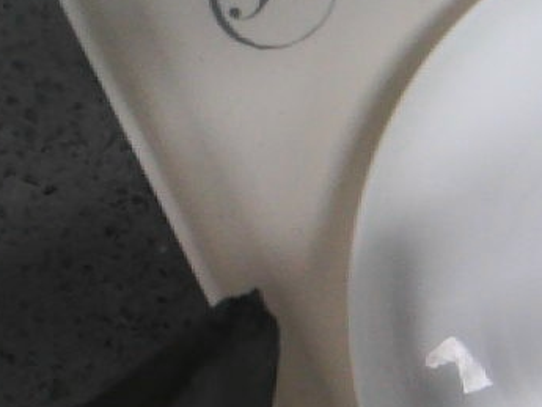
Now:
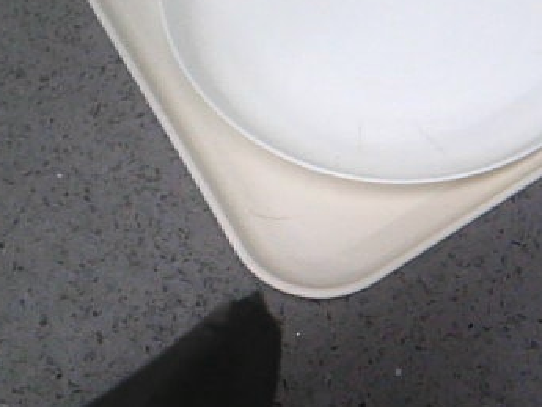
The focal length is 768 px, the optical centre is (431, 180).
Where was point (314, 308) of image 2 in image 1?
out of view
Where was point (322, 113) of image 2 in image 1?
out of view
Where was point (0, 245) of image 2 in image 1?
out of view
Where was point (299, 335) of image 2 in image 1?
out of view
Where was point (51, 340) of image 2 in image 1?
out of view
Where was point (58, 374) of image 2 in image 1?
out of view
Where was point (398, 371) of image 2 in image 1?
out of view
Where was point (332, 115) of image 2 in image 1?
out of view
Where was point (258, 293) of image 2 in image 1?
out of view
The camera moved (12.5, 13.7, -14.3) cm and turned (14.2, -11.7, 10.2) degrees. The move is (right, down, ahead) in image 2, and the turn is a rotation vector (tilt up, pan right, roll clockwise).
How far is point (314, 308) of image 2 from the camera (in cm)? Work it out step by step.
Match in image 1: out of view, so can't triangulate
Depth by eye ≈ 26.7 cm
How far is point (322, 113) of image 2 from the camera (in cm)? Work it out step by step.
Match in image 1: out of view, so can't triangulate
Depth by eye ≈ 29.2 cm
